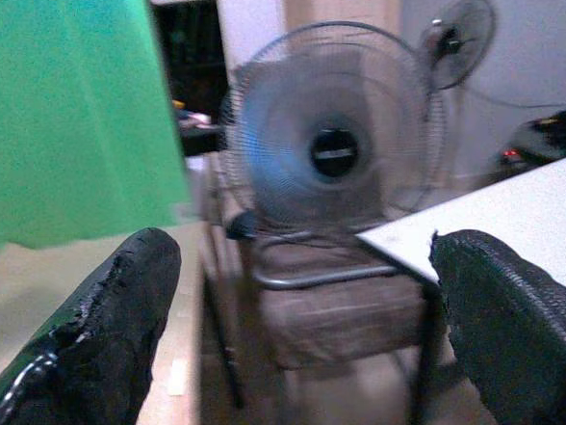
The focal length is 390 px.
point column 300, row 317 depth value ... 30.1 inches
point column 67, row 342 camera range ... 2.4 inches
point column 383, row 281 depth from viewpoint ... 32.6 inches
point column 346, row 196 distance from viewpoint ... 33.7 inches
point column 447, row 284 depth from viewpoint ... 3.7 inches
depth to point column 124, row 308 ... 2.8 inches
